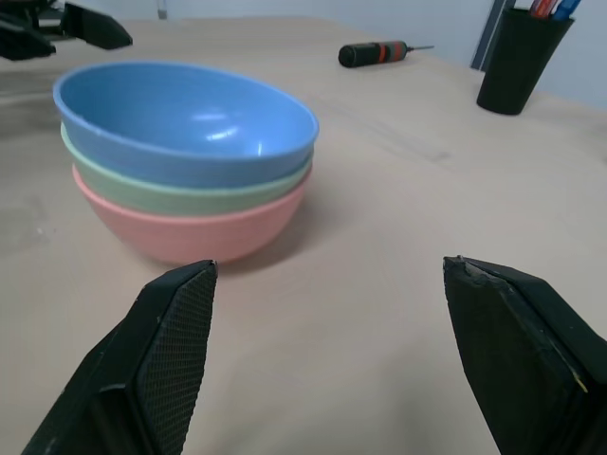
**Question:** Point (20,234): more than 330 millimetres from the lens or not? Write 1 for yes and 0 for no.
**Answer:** 0

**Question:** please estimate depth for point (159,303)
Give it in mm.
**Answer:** Point (159,303) sits about 70 millimetres away.

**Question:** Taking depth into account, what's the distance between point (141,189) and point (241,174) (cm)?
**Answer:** I'd say 4.3 centimetres.

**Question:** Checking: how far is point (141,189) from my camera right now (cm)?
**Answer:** Roughly 16.2 centimetres.

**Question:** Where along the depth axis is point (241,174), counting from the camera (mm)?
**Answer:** The depth is 166 millimetres.

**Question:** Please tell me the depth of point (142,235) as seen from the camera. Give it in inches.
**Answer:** Point (142,235) sits about 7.1 inches away.

